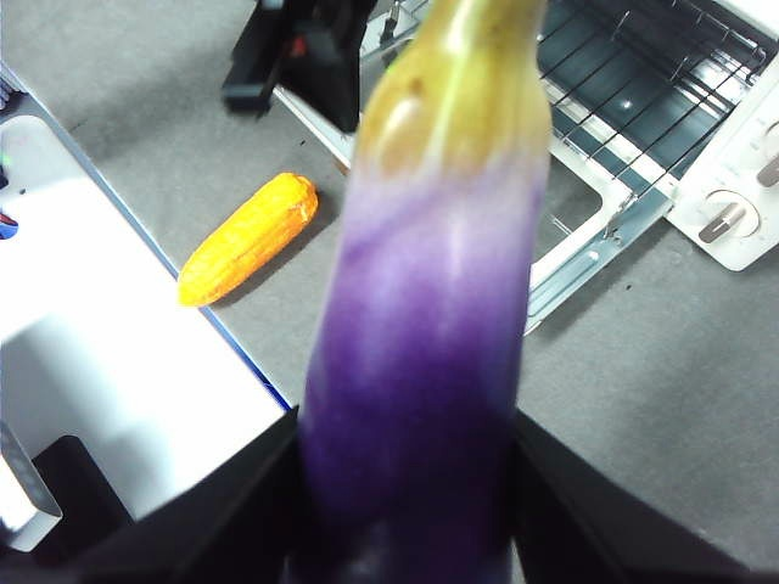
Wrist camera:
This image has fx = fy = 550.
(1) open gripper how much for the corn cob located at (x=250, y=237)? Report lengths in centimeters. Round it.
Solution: 4 centimeters
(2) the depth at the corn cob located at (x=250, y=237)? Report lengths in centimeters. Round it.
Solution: 42 centimeters
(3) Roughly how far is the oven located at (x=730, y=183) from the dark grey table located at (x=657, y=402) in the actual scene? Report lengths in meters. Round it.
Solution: 0.16 meters
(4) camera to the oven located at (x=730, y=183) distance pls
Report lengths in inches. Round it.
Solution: 14 inches
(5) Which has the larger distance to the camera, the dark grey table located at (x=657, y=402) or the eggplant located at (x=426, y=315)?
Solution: the dark grey table
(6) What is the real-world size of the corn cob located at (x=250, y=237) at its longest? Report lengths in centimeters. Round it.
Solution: 14 centimeters
